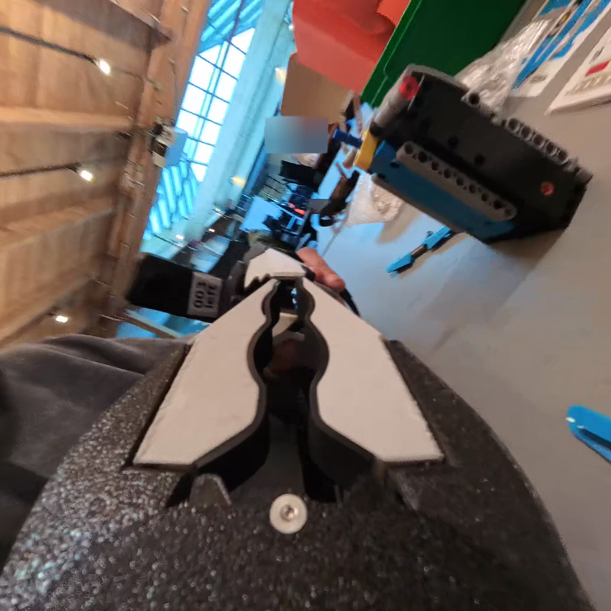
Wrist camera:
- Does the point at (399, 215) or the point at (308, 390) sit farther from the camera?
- The point at (399, 215).
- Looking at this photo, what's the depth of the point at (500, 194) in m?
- 0.169 m.
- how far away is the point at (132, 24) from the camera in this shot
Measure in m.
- 3.772 m.
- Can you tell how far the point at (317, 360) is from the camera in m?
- 0.105 m.
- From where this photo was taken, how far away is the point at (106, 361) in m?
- 0.377 m.
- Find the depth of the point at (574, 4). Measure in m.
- 0.271 m.
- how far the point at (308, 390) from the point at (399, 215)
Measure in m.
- 0.250 m.
